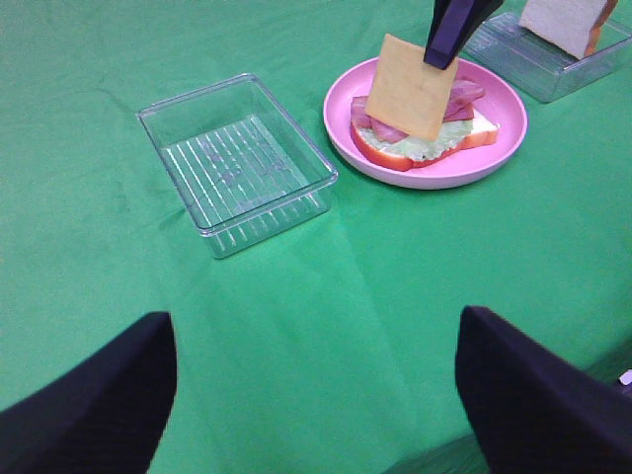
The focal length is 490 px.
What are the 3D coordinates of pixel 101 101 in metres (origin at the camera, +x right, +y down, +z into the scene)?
(-0.259, -0.139, 0.597)

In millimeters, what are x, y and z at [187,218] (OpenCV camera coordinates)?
(-122, 3, 470)

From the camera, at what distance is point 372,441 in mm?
334

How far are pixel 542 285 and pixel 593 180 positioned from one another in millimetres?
149

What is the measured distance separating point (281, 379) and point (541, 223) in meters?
0.28

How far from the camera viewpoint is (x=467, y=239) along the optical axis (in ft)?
1.45

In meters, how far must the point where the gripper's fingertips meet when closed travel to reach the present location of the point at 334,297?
0.29

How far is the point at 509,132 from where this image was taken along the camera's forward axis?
0.51 metres

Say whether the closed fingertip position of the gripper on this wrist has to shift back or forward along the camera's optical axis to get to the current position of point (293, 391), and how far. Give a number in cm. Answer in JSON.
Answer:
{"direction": "forward", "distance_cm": 23.7}

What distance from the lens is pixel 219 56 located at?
0.65 metres

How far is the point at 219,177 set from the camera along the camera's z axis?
504 mm

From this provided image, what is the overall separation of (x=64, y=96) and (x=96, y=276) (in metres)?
0.29

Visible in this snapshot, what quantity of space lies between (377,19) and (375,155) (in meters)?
0.30

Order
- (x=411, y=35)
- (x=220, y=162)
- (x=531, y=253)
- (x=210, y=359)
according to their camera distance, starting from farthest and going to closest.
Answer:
1. (x=411, y=35)
2. (x=220, y=162)
3. (x=531, y=253)
4. (x=210, y=359)

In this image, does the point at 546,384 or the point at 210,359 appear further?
the point at 210,359

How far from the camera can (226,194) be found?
48.8cm

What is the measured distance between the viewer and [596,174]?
491mm

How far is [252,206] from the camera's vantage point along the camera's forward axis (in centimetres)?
47.5

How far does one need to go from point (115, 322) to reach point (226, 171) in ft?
0.61

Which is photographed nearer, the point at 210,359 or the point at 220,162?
the point at 210,359

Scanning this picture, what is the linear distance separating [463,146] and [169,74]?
0.38 metres

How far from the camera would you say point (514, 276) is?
16.38 inches

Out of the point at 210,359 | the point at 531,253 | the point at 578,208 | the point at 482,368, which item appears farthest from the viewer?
the point at 578,208

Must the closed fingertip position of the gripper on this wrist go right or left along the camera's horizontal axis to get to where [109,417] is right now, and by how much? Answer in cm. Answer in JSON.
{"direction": "left", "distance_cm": 3.5}

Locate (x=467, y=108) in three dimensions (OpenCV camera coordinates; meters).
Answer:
(0.162, -0.113, 0.516)

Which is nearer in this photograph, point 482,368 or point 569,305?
point 482,368

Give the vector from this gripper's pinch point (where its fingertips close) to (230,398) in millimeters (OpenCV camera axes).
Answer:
(-60, 101, 235)
